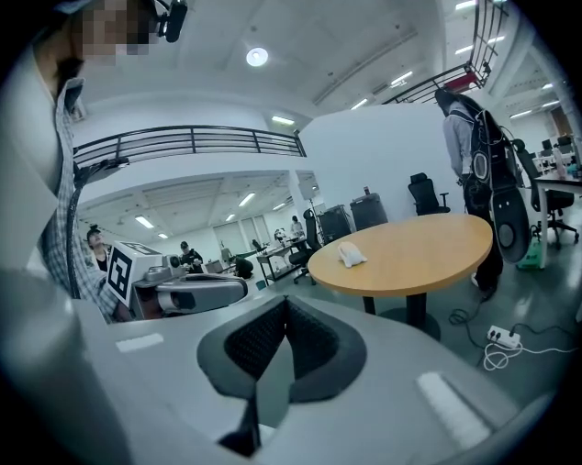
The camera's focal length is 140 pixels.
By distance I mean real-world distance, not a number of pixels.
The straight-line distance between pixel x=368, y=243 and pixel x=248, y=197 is 3.72 metres.
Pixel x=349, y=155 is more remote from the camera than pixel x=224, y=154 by 0.52 metres.
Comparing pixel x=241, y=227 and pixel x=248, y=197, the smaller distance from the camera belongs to pixel x=248, y=197.
